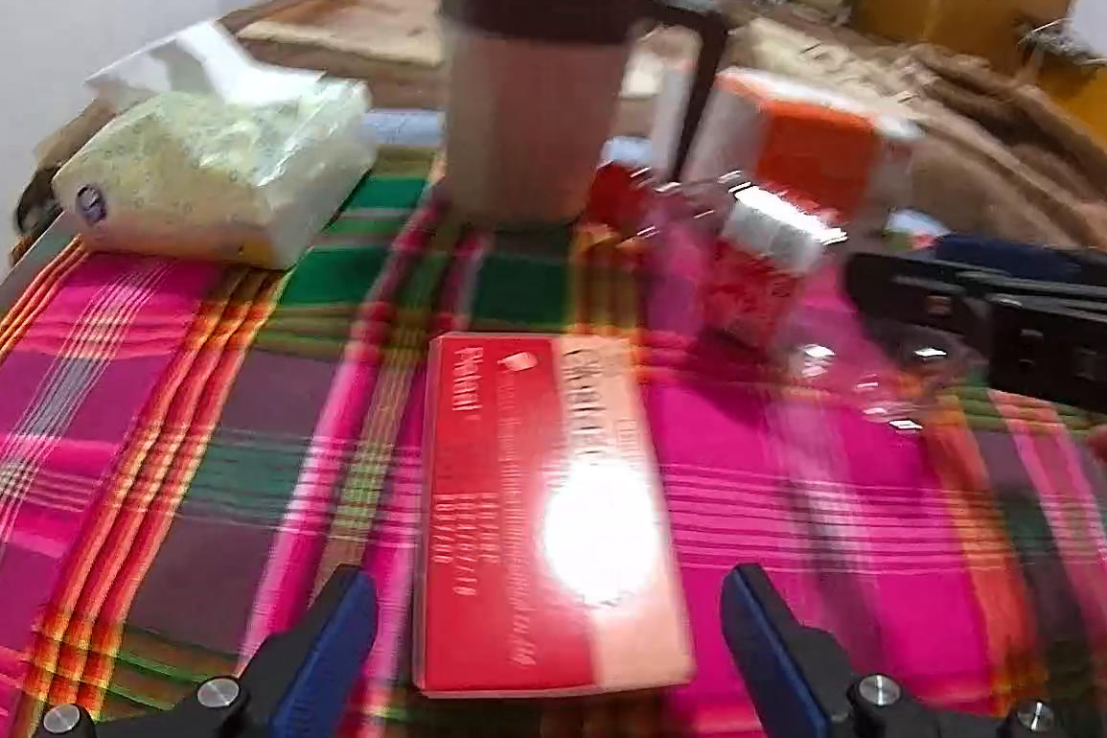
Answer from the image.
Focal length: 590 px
1. Compared with panning right, does panning the camera left carry less or more chance of the tissue pack blocking the middle of the view?
More.
2. If the tissue pack were pushed sideways toward the image's middle, would it go left or right?
Right.
